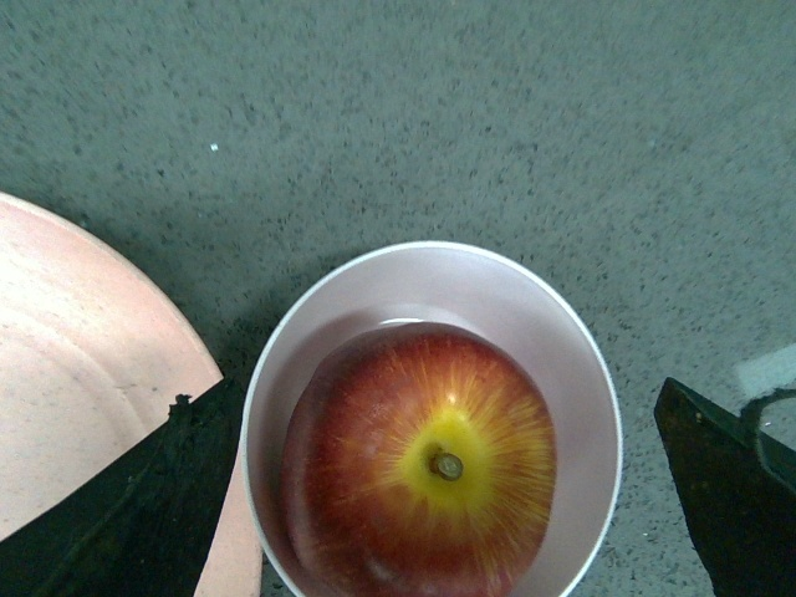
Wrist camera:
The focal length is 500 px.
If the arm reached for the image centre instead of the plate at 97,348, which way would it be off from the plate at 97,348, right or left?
right

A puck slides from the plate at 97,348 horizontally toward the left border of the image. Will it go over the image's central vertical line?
no

